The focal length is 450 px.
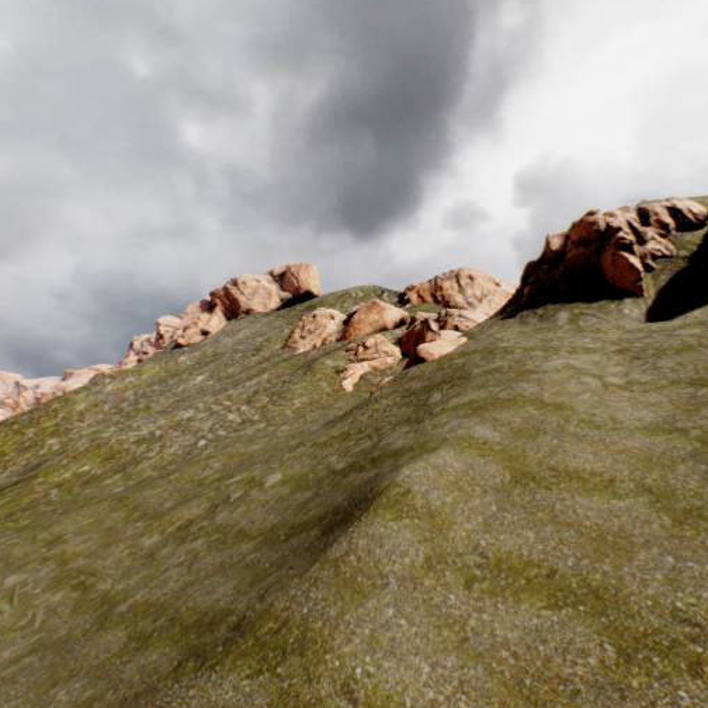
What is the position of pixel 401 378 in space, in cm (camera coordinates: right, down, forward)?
(257, 126, 2393)

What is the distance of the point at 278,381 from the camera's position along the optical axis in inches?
1907

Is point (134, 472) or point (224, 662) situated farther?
point (134, 472)

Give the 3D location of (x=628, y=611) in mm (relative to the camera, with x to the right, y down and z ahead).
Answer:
(3682, 3423, 6083)

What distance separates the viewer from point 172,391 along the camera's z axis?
2594 inches

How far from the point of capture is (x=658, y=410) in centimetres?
1183

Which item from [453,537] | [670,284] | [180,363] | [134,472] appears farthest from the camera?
[180,363]

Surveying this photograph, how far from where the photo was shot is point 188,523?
18.0m

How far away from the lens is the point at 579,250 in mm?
24920

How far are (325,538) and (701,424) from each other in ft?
30.4

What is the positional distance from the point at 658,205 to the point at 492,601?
2651 cm

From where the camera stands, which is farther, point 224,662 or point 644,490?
point 644,490

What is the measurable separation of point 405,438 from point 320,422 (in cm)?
1556

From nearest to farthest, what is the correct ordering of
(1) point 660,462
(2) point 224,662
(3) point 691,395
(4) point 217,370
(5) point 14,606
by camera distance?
(2) point 224,662, (1) point 660,462, (3) point 691,395, (5) point 14,606, (4) point 217,370

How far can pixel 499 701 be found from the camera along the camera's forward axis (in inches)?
212

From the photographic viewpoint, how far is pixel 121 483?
31.6m

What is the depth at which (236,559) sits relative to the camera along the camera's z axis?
40.0ft

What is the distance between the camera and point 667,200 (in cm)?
2493

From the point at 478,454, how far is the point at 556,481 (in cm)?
196

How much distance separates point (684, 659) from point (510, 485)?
4603 mm

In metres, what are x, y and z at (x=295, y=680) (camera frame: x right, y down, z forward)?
(-0.74, 4.27, 6.33)

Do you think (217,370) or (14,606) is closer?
(14,606)

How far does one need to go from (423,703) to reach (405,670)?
0.48 meters
